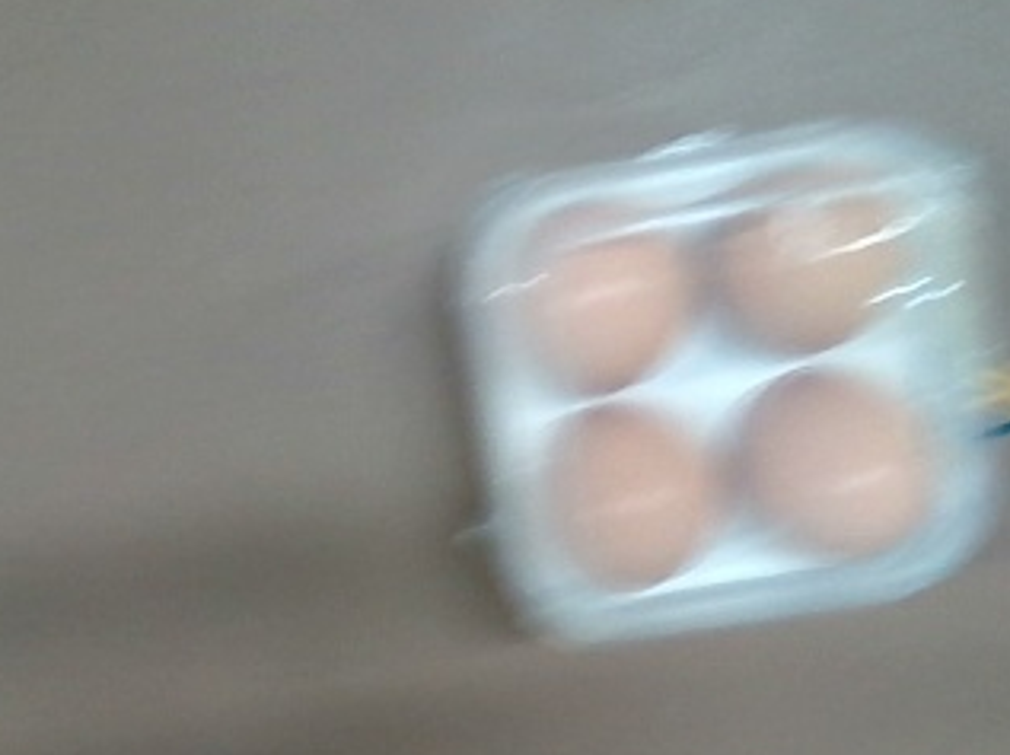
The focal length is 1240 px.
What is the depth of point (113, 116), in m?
0.299
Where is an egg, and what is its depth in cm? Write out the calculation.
Position in the image: (833, 457)
Edge pixels: (740, 463), (931, 463)
Size in the image = 931 - 740 = 191 px
Physical size ~ 3.9 cm
Distance = focal length * physical size / size in the image = 1240 * 3.9 / 191 = 25.3 cm
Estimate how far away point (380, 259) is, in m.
0.302
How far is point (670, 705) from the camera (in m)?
0.320
